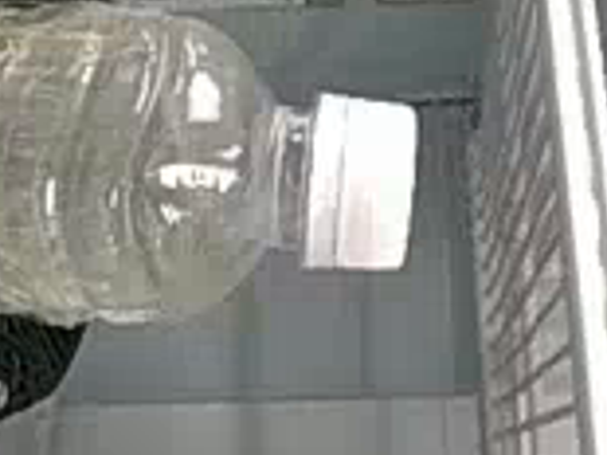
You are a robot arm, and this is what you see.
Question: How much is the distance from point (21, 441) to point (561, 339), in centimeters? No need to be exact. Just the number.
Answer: 37

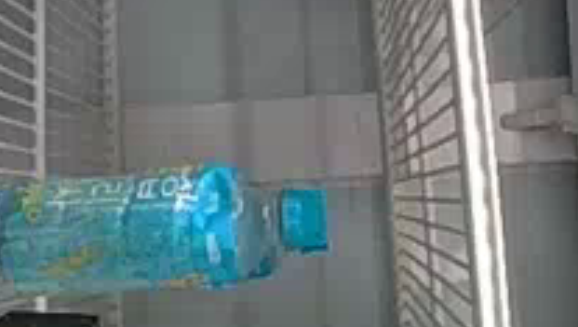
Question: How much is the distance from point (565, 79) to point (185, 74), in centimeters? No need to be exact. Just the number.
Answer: 39

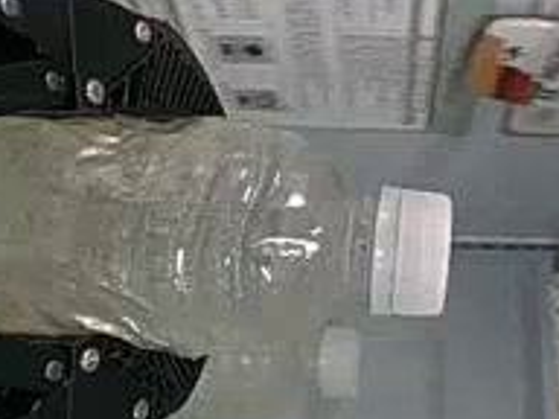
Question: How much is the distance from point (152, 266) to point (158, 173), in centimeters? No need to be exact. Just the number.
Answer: 2

